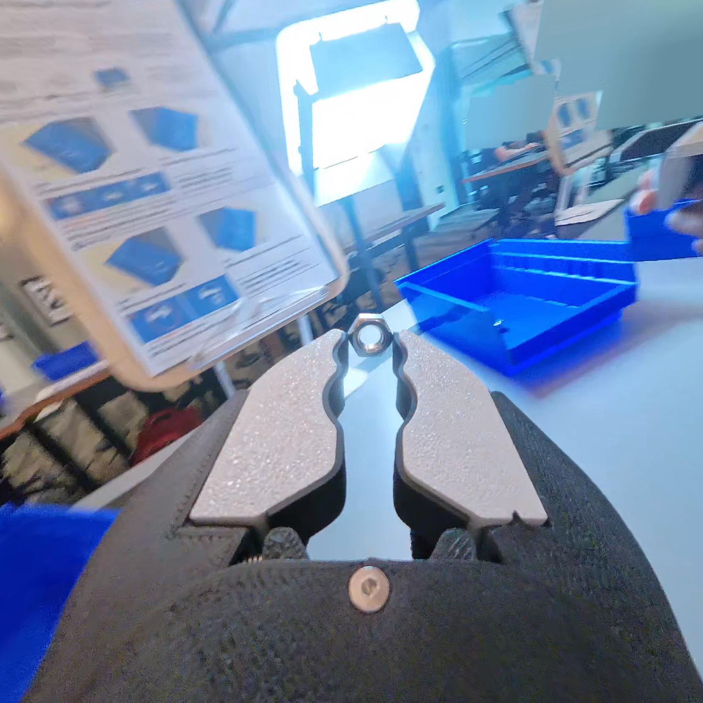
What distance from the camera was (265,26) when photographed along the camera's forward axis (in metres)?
3.895

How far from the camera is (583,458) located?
28.9 cm

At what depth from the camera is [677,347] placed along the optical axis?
361 mm

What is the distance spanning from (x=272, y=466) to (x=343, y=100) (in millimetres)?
581

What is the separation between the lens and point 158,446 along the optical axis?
173.8 centimetres

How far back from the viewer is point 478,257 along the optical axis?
661mm

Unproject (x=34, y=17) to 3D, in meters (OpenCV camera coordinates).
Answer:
(-0.356, -0.376, 0.414)

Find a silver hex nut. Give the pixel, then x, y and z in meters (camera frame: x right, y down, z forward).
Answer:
(381, 340), at (0.013, -0.004, 0.137)

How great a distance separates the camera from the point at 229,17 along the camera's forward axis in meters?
3.655

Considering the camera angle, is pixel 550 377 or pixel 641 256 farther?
pixel 641 256

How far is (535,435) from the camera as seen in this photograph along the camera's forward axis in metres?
0.079

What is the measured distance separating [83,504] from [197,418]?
4.891 feet

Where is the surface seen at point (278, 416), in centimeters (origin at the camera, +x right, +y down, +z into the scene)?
(-1.8, 1.7, 8.7)

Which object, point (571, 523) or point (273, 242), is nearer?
point (571, 523)

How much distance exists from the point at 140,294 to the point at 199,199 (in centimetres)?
14.8

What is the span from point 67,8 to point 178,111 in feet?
0.482

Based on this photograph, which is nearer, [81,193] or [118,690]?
[118,690]

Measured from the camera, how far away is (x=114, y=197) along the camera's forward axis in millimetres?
415

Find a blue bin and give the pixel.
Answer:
(522, 303)
